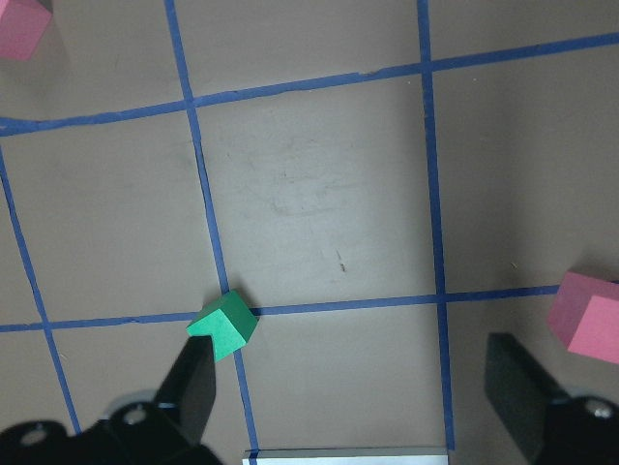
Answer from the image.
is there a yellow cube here No.
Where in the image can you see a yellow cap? Yellow cap not visible.
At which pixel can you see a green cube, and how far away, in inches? (x=224, y=324), 18.5 in
